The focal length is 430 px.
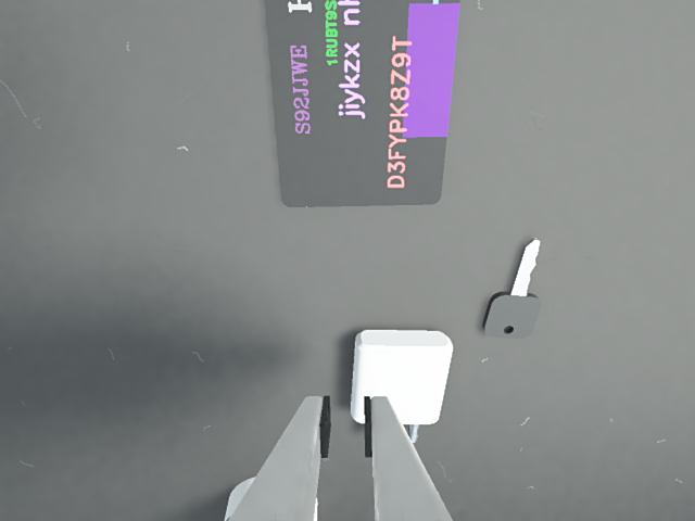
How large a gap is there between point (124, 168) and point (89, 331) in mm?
70

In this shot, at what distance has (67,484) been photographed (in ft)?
0.69

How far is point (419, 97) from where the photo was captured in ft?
0.43

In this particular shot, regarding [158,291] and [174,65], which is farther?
[158,291]

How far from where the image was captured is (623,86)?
0.438ft

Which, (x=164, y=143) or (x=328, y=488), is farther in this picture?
(x=328, y=488)

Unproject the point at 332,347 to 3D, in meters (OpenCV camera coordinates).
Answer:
(-0.006, 0.036, 0.176)

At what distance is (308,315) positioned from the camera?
0.17m

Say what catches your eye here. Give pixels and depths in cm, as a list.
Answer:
- key [515, 302]: 16.6 cm
- card [362, 99]: 13.2 cm
- charger [402, 373]: 16.6 cm

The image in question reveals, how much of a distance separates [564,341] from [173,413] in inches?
6.68

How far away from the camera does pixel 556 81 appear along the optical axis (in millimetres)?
132

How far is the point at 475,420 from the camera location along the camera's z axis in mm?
199

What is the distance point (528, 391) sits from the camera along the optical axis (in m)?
0.19

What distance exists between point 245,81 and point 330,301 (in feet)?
0.27

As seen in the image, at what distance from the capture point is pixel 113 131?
13.4 cm

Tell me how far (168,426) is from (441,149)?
16.5cm

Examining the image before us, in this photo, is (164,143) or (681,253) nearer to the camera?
(164,143)

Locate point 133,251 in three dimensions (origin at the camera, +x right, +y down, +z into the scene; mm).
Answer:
(-76, -3, 153)
